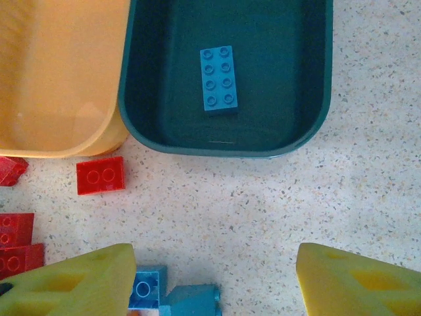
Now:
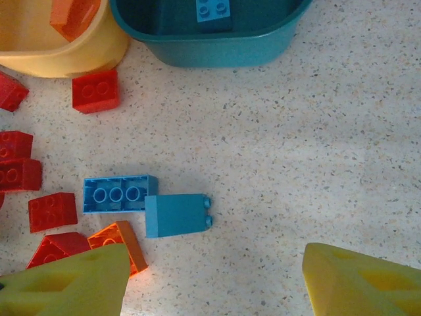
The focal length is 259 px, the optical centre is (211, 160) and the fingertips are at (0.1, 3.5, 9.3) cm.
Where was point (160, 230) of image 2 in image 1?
out of view
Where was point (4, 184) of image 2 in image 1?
[5, 272]
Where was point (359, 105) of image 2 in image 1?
[363, 199]
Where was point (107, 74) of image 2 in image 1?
[113, 160]
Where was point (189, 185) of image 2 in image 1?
[198, 274]
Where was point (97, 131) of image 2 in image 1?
[102, 212]
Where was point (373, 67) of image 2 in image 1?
[375, 162]
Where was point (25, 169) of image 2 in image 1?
[28, 257]
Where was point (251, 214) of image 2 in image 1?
[260, 306]
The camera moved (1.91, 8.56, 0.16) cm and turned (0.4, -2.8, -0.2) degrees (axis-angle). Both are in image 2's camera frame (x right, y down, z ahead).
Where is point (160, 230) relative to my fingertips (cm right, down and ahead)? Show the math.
Match in image 1: out of view, so can't triangulate
Depth ≈ 18.9 cm
Right of the camera = (x − centre x) × depth ÷ focal length = (160 − 211) × 18.9 ÷ 259 = -3.7 cm
Down from the camera = (y − centre y) × depth ÷ focal length = (230 − 160) × 18.9 ÷ 259 = 5.1 cm
From the fingertips = (right, down, depth) − fingertips = (-3.7, 5.1, 18.9) − (0.1, 3.5, 9.3) = (-3.8, 1.6, 9.6) cm
Would closing now pinch that exact spot? no
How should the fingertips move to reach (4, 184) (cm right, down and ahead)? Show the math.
Match in image 1: (5, 272)
Lens distortion: small
With the camera's turn undone = (5, 272) rotated by (-0.4, 2.8, 0.2) degrees = (24, 269)
Shift in y = 269 − 184 = 85 px
Pixels from centre = 269 − 160 = 109 px
Depth = (focal length × move down − pixels from centre × move ahead) ÷ shift = (259 × 8.56 − 109 × 0.16) ÷ 85 = (2217.04 − 17.44) ÷ 85 = 2199.6 ÷ 85 = 25.9 cm
Right of the camera ≈ -21.0 cm
Down from the camera ≈ 2.4 cm
From the fingertips = (right, down, depth) − fingertips = (-21.0, 2.4, 25.9) − (0.1, 3.5, 9.3) = (-21.1, -1.1, 16.6) cm
Would closing now pinch that exact spot? no
